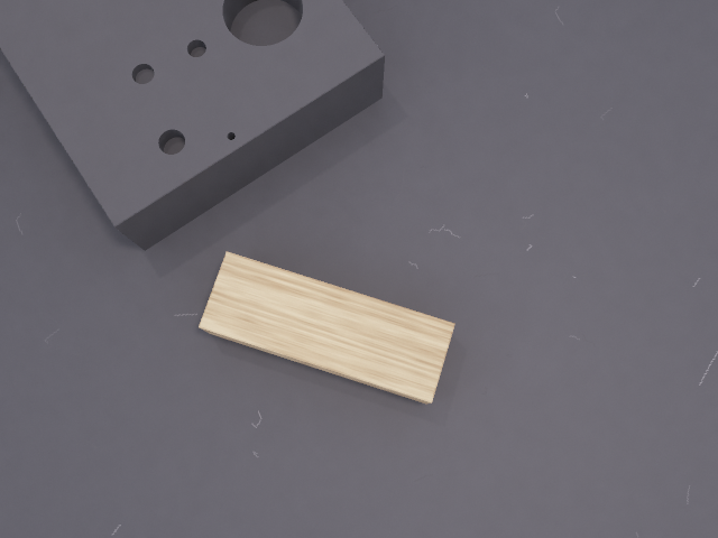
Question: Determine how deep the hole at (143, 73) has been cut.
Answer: Around 0.6 cm

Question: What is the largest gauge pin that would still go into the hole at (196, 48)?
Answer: Around 1.1 cm

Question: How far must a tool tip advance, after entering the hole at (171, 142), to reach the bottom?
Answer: Around 1.1 cm

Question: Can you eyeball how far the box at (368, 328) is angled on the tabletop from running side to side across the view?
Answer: Around 18 deg

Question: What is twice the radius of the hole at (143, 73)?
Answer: Around 1.3 cm

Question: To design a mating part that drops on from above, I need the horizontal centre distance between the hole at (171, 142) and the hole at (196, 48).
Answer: Around 6.0 cm

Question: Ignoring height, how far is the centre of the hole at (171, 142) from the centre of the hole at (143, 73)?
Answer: Around 4.6 cm

